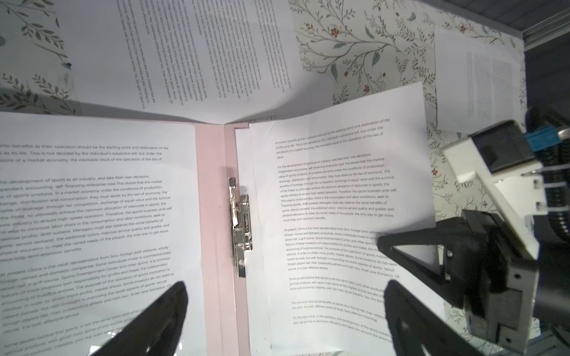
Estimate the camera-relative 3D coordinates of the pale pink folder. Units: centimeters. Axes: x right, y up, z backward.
(-8.3, -13.9, -27.4)
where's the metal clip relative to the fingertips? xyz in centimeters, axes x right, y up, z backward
(-6.2, -1.6, -18.7)
